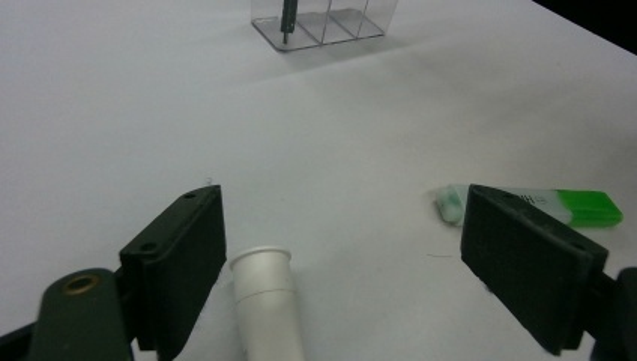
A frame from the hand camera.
So how far is the surface at 218,166 from the white tube seen at 266,301? [cm] Roughly is fine.
Just about 9 cm.
Estimate the camera's range to the white tube seen at 266,301. [cm] Roughly is fine.
It's roughly 12 cm from the lens.
Is the separation between the surface at 355,122 and the camera under 38 cm? (yes/no)
Yes
Out of the surface at 410,24 and the surface at 140,145, which one is the farther away?
The surface at 410,24 is the farther one.
Give the depth of the surface at 160,18 relative to the camera. [cm] Roughly is fine.
It's 28 cm away.
50 cm: is the surface at 172,51 farther than that from the camera? (yes/no)
No
